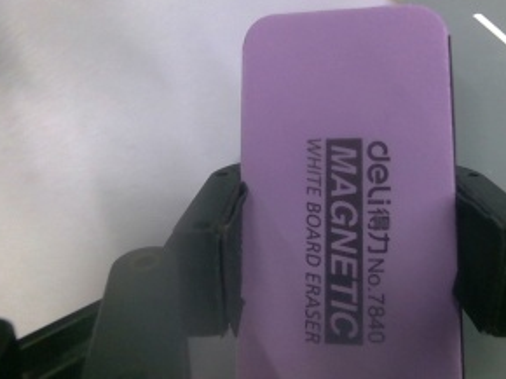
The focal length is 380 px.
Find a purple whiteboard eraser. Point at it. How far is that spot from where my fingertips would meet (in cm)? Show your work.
Where the fingertips would meet: pixel (338, 191), depth ≈ 11.2 cm
Purple whiteboard eraser: pixel (351, 315), depth ≈ 7.2 cm
Forward = object depth - fingertip depth = 7.2 - 11.2 = -4.0 cm
Right of the fingertips ≈ -0.1 cm
Down from the fingertips ≈ 2.1 cm
Straight-line distance = √(forward² + right² + down²) = √((-4.0)² + (-0.1)² + 2.1²) = 4.5 cm
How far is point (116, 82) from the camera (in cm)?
18.7
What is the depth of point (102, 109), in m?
0.173
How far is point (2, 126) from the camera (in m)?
0.148
